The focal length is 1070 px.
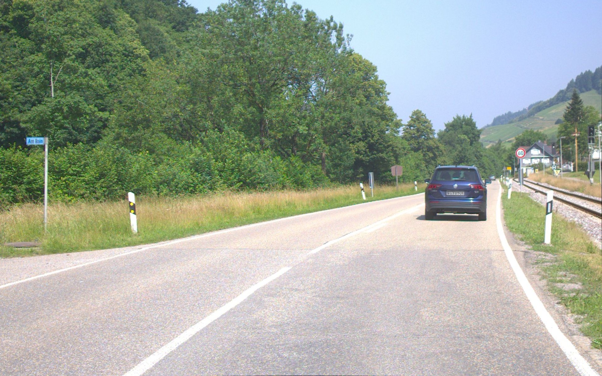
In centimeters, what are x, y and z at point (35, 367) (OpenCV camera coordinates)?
(-212, 146, 863)

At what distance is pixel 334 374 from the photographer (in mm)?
8443

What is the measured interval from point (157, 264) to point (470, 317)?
780 centimetres

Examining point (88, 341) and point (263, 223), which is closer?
point (88, 341)

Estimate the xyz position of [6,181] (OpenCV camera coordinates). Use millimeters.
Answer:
(-14392, -138, 52900)

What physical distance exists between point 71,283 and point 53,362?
635 cm

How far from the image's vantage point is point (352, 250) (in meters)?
20.8

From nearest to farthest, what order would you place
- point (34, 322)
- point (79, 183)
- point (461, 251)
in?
point (34, 322) < point (461, 251) < point (79, 183)

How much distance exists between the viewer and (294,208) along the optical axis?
134 ft

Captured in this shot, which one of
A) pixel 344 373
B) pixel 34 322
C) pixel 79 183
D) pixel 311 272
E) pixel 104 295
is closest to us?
pixel 344 373

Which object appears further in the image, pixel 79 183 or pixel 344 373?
pixel 79 183

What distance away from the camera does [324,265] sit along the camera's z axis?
17.7 metres

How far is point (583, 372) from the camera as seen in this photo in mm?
8390

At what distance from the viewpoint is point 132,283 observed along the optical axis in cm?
1527

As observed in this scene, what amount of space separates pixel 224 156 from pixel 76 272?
2268 inches

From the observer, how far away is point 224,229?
27.8 metres

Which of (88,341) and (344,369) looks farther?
(88,341)

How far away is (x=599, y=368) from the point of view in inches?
339

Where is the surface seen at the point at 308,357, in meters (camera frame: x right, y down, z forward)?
(0.08, 1.46, 9.11)

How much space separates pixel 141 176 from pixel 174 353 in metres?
52.2

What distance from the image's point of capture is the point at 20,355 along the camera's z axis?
9.14 meters

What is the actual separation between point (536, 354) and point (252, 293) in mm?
5237

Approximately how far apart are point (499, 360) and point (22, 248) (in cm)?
1493
